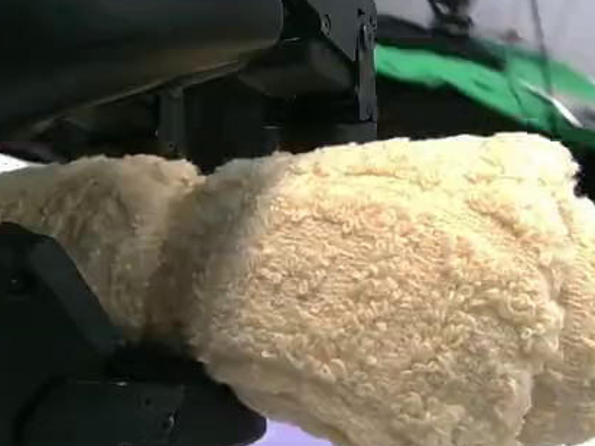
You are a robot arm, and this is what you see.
> Distance between the surface at (459,82) and the surface at (257,332) please
(A) 76 centimetres
(B) 142 centimetres
A
> Camera-wise, the surface at (459,82) or the surface at (311,351), which is closer?
(A) the surface at (311,351)
(B) the surface at (459,82)
A
> Does the surface at (461,90) fall at a range of less than 200 centimetres from the camera?
(A) Yes
(B) No
A
> Camera-to-surface at (578,20) range?
(A) 145 centimetres
(B) 67 centimetres
A
